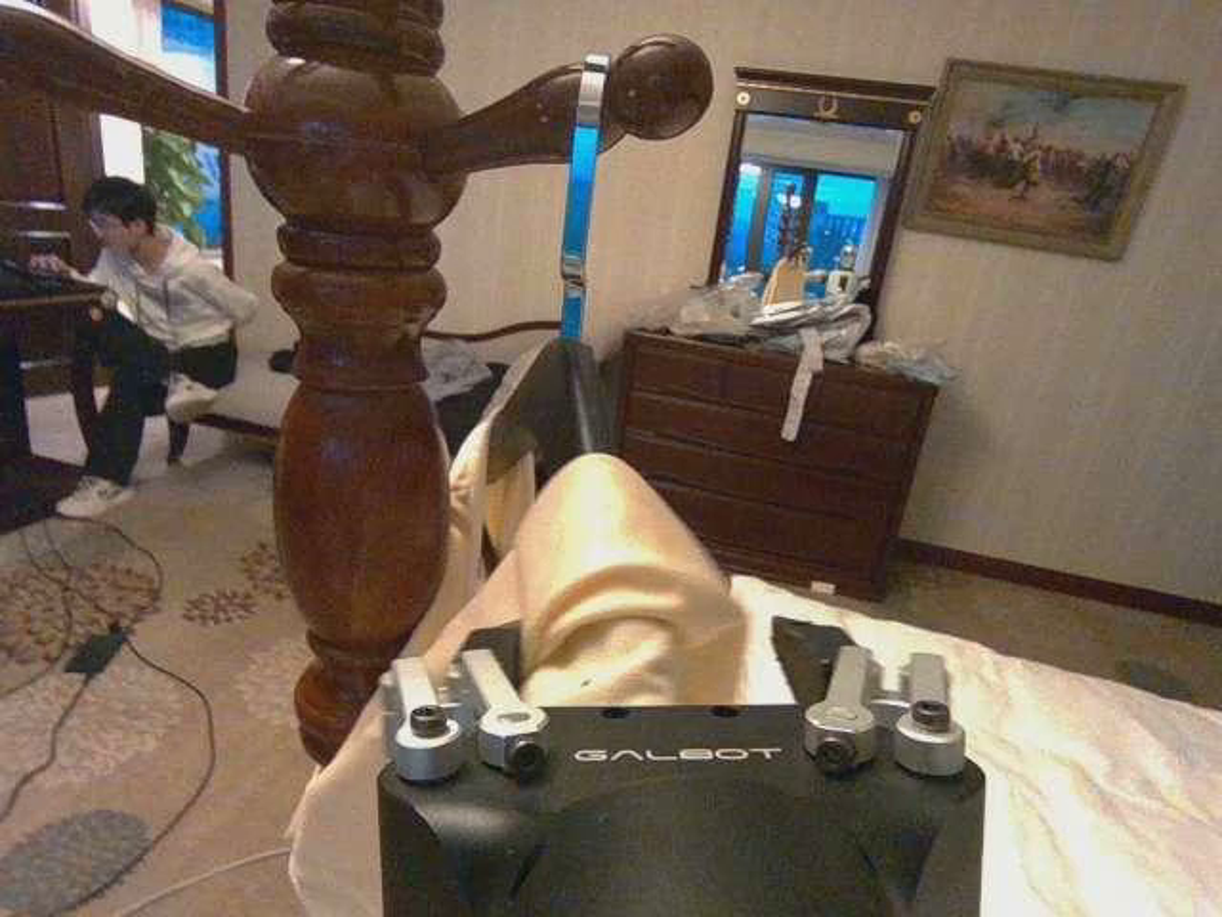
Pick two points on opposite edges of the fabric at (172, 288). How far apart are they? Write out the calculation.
Actual span ≈ 36.7 cm
Opposite edges: (141, 326), (200, 256)
Span in pixels = √((200 - 141)² + (326 - 256)²) = 92 px
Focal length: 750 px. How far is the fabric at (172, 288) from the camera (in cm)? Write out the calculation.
Distance = focal length · actual span / span in pixels = 750 · 36.7 / 92 = 299.2 cm
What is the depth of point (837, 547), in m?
2.99
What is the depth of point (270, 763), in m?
1.78
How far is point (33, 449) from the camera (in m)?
3.08
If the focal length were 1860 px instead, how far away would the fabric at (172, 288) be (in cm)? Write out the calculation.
Distance = focal length · actual span / span in pixels = 1860 · 36.7 / 92 = 742.0 cm
